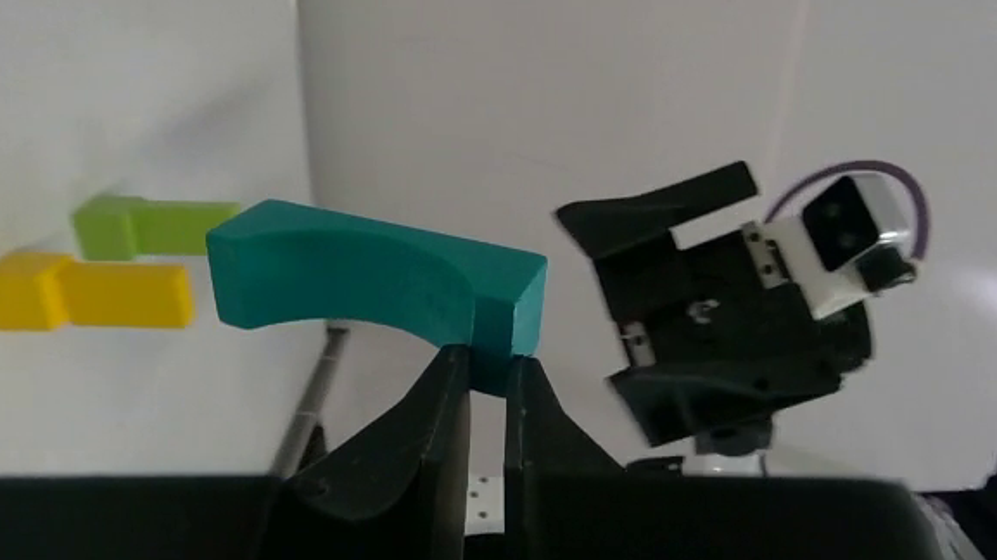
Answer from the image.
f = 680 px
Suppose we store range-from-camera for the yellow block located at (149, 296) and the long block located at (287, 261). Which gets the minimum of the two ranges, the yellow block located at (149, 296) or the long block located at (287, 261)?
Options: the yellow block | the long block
the long block

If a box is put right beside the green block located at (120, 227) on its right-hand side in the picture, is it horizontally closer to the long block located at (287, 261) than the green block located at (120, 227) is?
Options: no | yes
yes

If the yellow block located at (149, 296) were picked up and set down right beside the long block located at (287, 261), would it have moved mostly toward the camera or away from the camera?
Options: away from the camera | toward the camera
toward the camera

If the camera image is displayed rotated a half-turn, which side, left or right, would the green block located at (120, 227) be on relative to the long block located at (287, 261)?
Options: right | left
right

